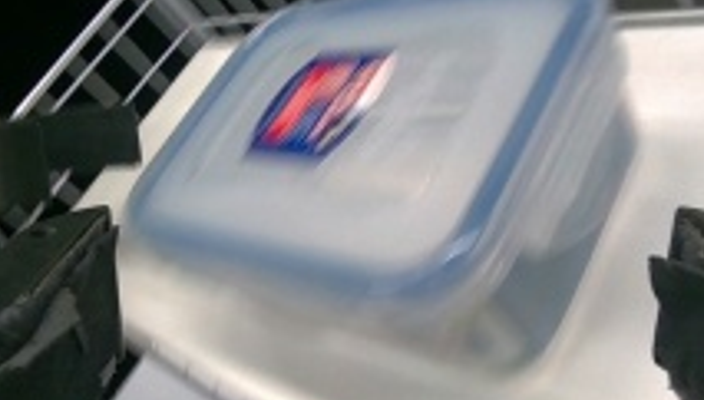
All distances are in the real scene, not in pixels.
I want to know how far pixel (34, 312) is from pixel (64, 147). Round it. Reply in plain English.
=> Going straight from pixel (34, 312) to pixel (64, 147) covers 0.19m.
What depth does the camera see pixel (689, 345) at? Round it. Reply in plain English.
=> Measured from the camera, pixel (689, 345) is 0.09m away.
Calculate the distance from pixel (87, 127) to pixel (689, 345). Round it. Reply in plain English.
=> The vector from pixel (87, 127) to pixel (689, 345) has a length of 0.22m.
Let me know the depth of pixel (87, 127). Round it. Reply in plain English.
=> The camera is separated from pixel (87, 127) by 0.26m.
From pixel (28, 276), how far is pixel (31, 361)? Round it. Reply in plain English.
=> Between pixel (28, 276) and pixel (31, 361), the distance is 0.01m.
From the camera, how far is pixel (64, 147)? Round it. Reply in plain English.
=> The distance between the lens and pixel (64, 147) is 0.25m.
How far off is pixel (28, 276) from whoever took this picture? Round it. Reply in plain English.
=> The camera sees pixel (28, 276) at a depth of 0.08m.
Along the viewing direction, how far away is pixel (34, 312)? Round it. Reply in plain English.
=> The z-distance from the camera to pixel (34, 312) is 0.07m.
